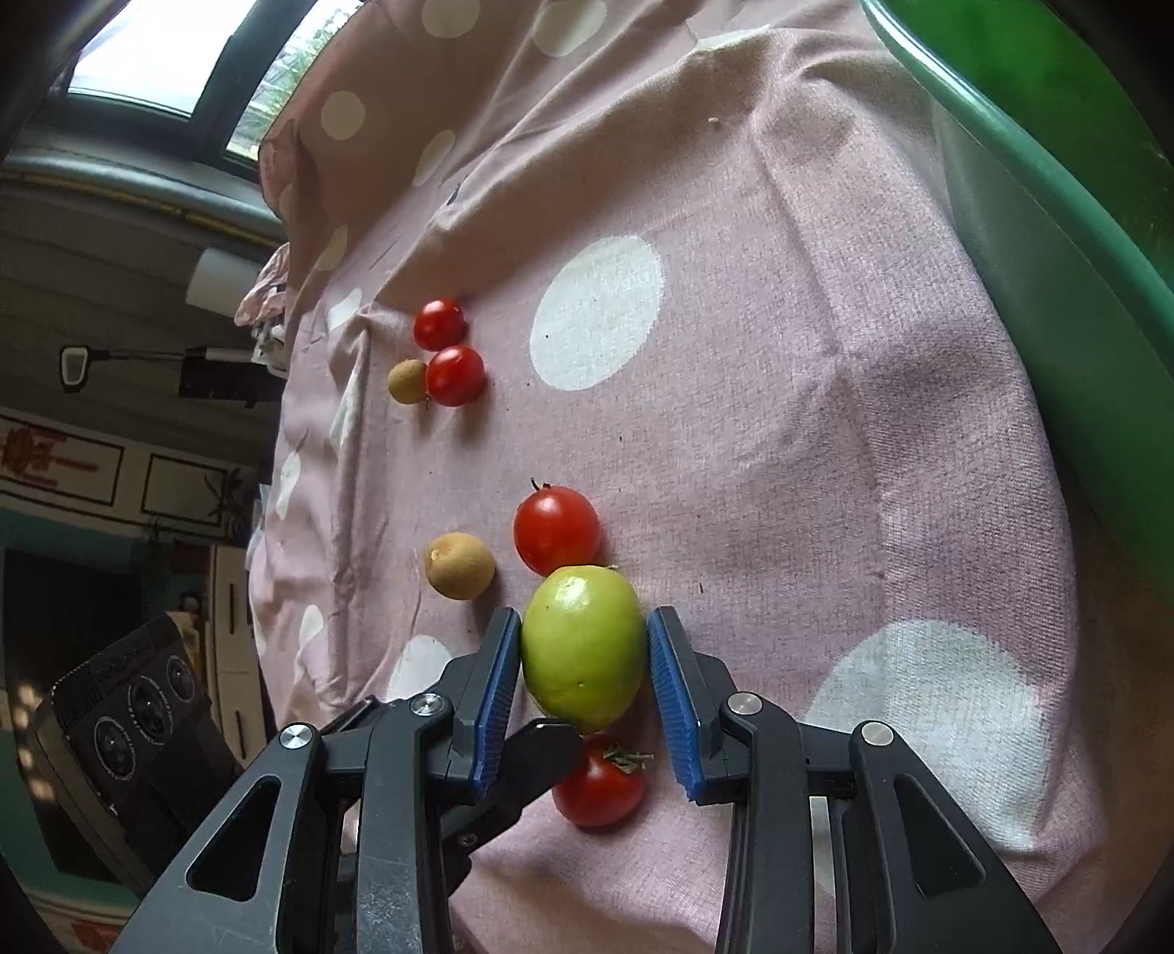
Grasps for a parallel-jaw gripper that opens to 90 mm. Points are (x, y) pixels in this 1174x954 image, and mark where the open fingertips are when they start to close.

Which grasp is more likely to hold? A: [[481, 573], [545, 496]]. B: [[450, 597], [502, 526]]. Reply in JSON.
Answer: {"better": "B", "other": "finger_hits_object"}

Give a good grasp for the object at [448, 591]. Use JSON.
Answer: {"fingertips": [[460, 625], [486, 505]]}

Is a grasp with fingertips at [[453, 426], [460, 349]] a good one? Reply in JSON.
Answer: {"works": true}

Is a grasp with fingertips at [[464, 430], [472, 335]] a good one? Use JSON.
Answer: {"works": true}

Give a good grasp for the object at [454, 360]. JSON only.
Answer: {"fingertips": [[464, 423], [469, 343]]}

